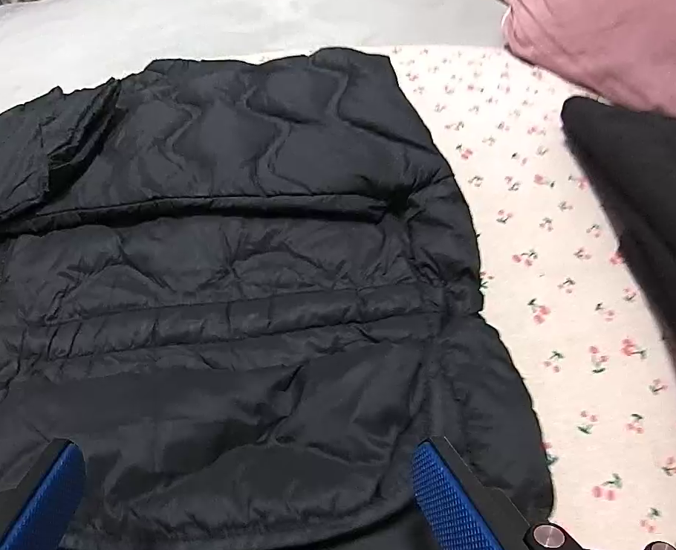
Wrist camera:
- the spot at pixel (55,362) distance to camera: 20.9 centimeters
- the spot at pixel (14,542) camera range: 5.5 centimeters
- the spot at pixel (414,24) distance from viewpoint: 58.1 centimeters
